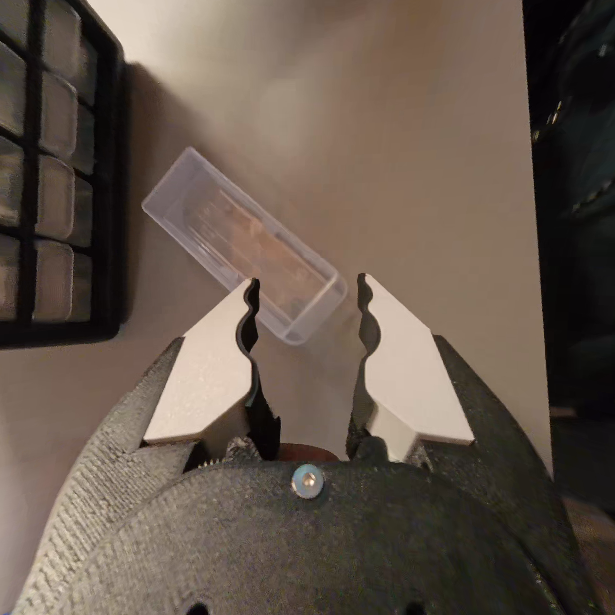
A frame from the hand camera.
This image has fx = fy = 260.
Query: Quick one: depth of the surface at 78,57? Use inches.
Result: 7.6 inches.
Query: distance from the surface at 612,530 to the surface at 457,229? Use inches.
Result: 56.3 inches.
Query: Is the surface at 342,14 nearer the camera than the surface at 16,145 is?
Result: No.
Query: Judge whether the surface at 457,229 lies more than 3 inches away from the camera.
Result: Yes.
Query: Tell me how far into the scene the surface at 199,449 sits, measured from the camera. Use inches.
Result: 2.4 inches.
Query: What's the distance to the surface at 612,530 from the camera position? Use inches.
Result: 34.9 inches.
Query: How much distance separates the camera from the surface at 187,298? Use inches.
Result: 8.6 inches.
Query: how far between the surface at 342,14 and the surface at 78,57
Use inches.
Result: 8.2 inches.
